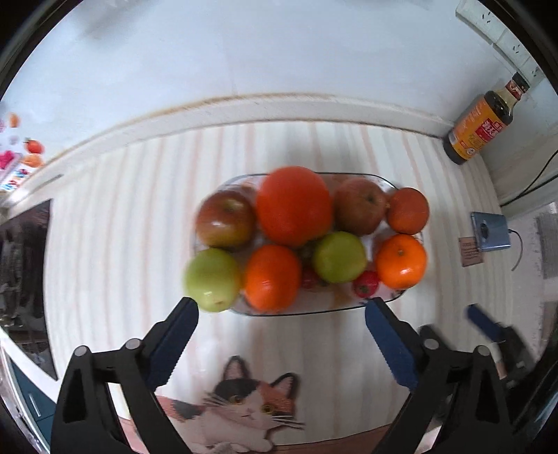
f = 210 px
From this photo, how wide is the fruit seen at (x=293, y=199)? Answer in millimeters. 71 millimetres.
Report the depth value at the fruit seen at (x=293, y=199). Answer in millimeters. 182 millimetres.
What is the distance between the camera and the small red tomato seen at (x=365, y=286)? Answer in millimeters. 209 millimetres.
